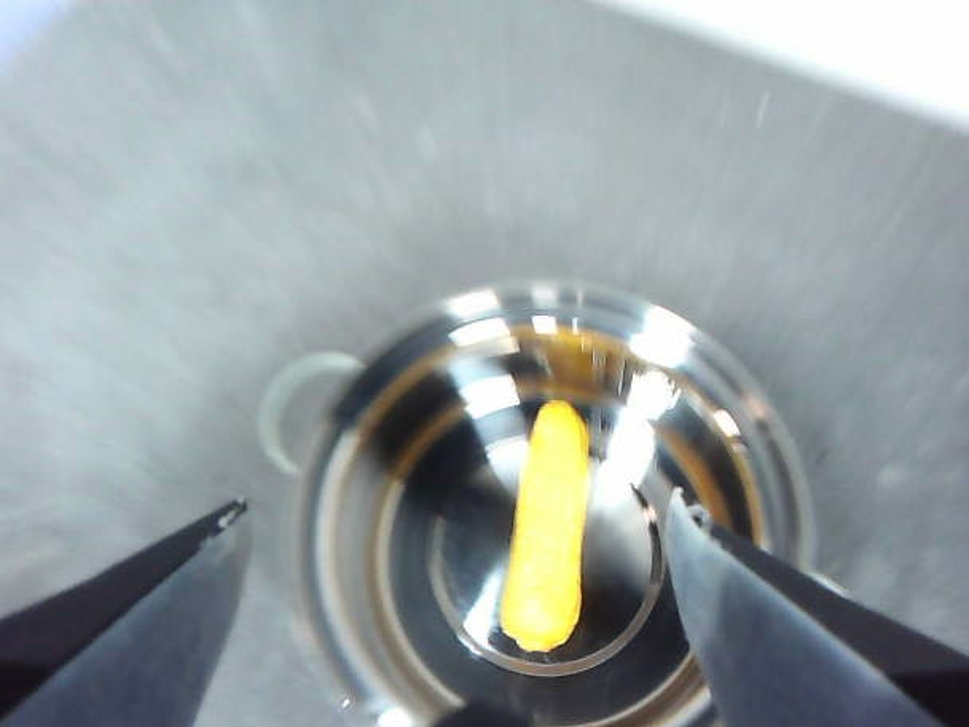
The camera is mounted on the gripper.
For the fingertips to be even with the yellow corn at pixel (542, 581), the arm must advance 7.8 inches.
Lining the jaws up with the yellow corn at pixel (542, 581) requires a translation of 1.4 inches right and 6.1 inches down.
